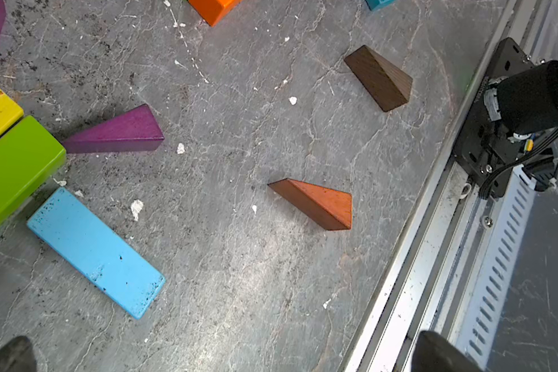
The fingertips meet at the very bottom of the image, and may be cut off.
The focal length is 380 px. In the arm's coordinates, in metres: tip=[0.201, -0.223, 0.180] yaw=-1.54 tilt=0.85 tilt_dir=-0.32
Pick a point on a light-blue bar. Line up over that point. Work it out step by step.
Light-blue bar: at (95, 250)
Spot straight below the gripper: (132, 313)
Error right in the image ≈ -0.025 m
Error up in the image ≈ 0.034 m
Image right, in the arm's axes = (cos(yaw), sin(yaw)) = (cos(-1.54), sin(-1.54)) = (0.031, -1.000)
Image up, in the arm's axes = (-sin(yaw), cos(yaw)) = (1.000, 0.031)
Move = error right × image right + error up × image up = -0.025 × (0.031, -1.000) + 0.034 × (1.000, 0.031) = (0.033, 0.026) m
Goal = tip + move = (0.201, -0.223) + (0.033, 0.026) = (0.234, -0.197) m
Length of the move = √(0.033² + 0.026²) = 0.042 m
Lined up already (within 0.02 m)? 0.042 ≥ 0.02, so no
